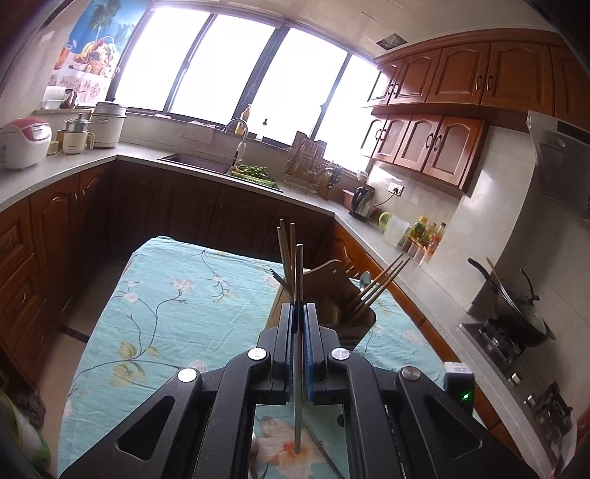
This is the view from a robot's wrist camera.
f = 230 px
Point (x=370, y=74) — depth? Round it. Answer in a sentence.
Answer:
The camera is 1.6 m from point (x=370, y=74).
How far is point (x=401, y=227) from me, looking through this camera? Round it. Tell me briefly.
Answer:
Approximately 1.2 m.
Next: point (x=405, y=104) or point (x=202, y=86), which is closer to the camera? Answer in a sentence.
Answer:
It's point (x=405, y=104).
What is the distance between the camera and point (x=351, y=84)? Round it. Tell me briefly.
Answer:
Looks like 1.7 m.
Estimate depth: point (x=210, y=240). Round it. Tell me briefly.
Answer:
Roughly 1.3 m from the viewpoint.
